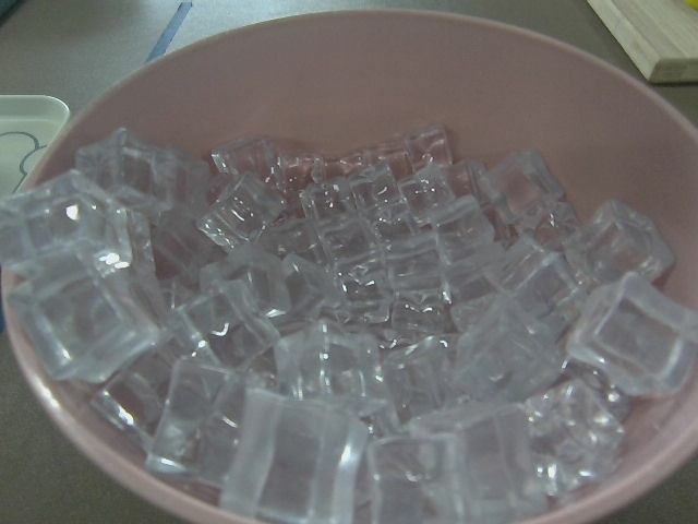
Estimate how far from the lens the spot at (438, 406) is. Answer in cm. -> 14.3cm
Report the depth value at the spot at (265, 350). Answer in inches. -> 5.8in
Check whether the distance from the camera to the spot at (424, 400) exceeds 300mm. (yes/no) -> no
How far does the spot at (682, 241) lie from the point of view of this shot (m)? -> 0.154m
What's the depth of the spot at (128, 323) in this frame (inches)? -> 4.6in
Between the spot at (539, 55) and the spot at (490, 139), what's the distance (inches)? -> 1.5in
